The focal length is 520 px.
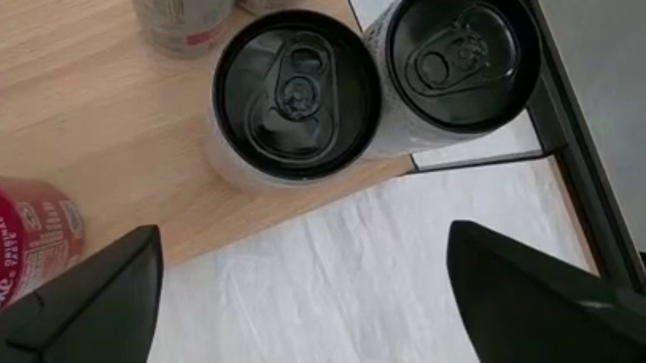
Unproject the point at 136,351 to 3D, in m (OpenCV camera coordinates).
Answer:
(-0.032, 0.029, 0.085)

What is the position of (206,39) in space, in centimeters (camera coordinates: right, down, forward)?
(-6.4, -7.7, 27.2)

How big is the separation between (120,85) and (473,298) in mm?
254

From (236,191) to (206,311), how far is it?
94mm

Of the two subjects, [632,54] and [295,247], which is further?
[632,54]

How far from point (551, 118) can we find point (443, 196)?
0.323 feet

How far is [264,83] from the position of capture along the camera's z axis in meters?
0.157

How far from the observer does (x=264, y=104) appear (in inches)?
6.17

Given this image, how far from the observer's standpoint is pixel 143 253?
8.6 cm

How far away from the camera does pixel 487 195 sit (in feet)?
1.290

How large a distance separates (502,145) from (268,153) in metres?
0.283

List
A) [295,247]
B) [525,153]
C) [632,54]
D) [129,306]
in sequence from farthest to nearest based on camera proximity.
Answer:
1. [632,54]
2. [525,153]
3. [295,247]
4. [129,306]

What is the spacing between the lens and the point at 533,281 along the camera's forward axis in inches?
3.33

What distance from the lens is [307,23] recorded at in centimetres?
16.1

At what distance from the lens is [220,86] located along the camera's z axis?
0.152 meters

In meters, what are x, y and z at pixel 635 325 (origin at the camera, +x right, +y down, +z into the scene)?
(0.039, 0.018, 0.071)

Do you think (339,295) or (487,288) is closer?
(487,288)

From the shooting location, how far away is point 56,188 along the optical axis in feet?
0.906

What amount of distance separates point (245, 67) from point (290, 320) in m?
0.237

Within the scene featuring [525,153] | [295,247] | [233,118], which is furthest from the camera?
[525,153]

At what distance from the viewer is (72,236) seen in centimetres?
25.4

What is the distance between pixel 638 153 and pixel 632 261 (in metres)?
1.142

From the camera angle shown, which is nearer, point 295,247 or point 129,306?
point 129,306
